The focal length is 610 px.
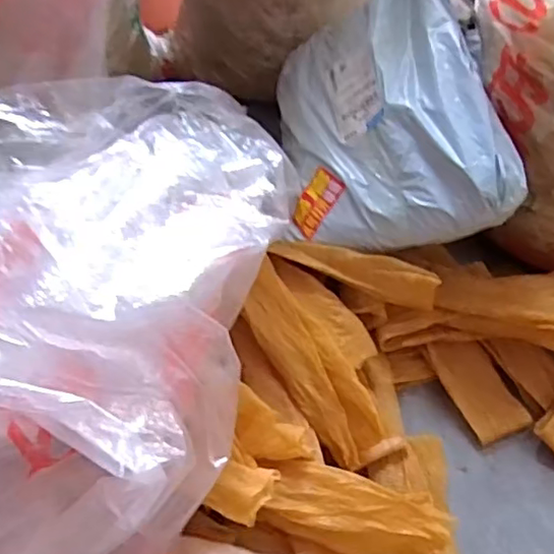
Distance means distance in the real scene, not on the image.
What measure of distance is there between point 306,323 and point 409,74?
341 millimetres

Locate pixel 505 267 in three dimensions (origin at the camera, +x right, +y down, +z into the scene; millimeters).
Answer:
(319, -13, 841)

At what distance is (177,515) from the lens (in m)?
0.583

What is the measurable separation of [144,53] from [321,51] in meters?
0.298

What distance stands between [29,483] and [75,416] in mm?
124

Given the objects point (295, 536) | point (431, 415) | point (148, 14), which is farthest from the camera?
point (148, 14)

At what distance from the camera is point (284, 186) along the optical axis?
27.98 inches

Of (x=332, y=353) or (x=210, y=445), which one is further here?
(x=332, y=353)

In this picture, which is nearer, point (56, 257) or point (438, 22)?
point (56, 257)

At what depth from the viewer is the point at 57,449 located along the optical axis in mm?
556

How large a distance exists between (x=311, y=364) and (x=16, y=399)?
337 mm

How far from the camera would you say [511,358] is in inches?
31.79

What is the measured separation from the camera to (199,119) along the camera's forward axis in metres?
0.743

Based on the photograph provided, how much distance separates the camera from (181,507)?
583 mm

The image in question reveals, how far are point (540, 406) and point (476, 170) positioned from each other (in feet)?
1.035

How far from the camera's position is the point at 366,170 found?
0.771 m

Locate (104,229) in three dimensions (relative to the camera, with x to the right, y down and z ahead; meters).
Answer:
(-0.165, -0.045, 0.596)

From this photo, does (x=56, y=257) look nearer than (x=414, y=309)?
Yes

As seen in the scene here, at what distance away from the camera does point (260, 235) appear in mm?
624

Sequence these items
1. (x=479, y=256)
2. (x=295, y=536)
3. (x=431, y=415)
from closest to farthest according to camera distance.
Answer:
(x=295, y=536) → (x=431, y=415) → (x=479, y=256)

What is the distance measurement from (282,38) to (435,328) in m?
0.511

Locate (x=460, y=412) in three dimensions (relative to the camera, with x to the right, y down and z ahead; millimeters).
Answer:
(227, 167, 742)

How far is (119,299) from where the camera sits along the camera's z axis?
54.1 cm
